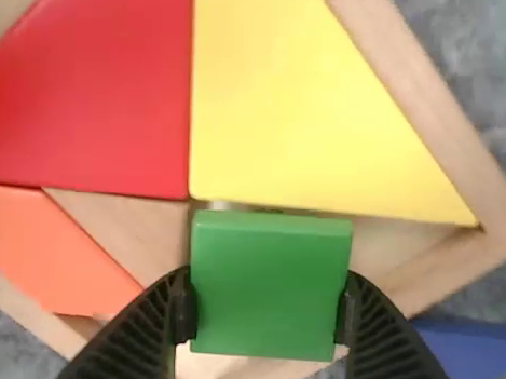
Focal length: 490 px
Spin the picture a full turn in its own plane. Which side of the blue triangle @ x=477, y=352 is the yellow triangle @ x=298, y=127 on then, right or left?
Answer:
Left.
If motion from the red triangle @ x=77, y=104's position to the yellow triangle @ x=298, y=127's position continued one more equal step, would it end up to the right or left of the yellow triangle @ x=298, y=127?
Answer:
Right.
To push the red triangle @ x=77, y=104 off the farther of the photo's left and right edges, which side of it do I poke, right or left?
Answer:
Left.
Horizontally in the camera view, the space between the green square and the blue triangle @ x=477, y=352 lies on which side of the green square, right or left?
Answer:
Right.
